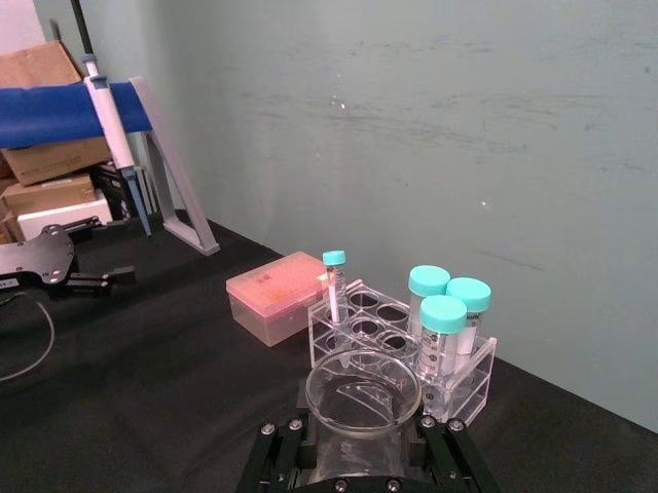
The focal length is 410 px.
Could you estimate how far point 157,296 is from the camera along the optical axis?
0.56 metres

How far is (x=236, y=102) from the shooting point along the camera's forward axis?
109.3 centimetres

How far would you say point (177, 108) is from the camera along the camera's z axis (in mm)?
1361

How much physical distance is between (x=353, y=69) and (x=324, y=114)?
0.414 feet

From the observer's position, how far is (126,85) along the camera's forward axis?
0.56 meters

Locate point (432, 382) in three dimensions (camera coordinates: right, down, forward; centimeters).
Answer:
(8.2, 10.7, 31.9)

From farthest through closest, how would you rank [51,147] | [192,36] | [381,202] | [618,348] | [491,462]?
[51,147]
[192,36]
[381,202]
[618,348]
[491,462]

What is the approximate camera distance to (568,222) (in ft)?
1.95

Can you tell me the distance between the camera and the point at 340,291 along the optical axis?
0.39m

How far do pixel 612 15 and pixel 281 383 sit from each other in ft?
1.88

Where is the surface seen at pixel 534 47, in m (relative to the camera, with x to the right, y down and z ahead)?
(0.282, -0.274, 0.549)

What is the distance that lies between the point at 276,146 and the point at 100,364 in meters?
0.72

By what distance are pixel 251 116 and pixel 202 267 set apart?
58.2cm

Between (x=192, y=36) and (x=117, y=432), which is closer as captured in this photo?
(x=117, y=432)

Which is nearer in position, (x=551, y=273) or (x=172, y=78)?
(x=551, y=273)

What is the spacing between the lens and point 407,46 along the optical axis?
26.80 inches

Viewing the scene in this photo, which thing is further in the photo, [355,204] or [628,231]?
[355,204]

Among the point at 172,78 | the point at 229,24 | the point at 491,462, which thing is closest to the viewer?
the point at 491,462

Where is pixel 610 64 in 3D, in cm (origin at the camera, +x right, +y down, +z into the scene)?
(35.0, -22.7, 49.7)

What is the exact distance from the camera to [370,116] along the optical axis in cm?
78.7

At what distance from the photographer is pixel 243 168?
1.19 meters

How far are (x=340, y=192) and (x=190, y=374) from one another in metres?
0.59

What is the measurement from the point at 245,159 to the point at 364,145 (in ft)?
1.52
